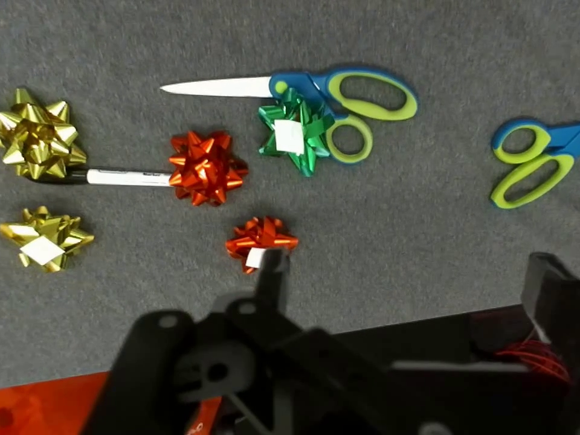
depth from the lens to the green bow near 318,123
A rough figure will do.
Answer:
0.35 m
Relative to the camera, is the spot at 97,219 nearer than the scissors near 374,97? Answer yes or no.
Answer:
no
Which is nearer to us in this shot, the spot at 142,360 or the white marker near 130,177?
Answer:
the spot at 142,360
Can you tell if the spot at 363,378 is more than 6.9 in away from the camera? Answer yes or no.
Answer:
no
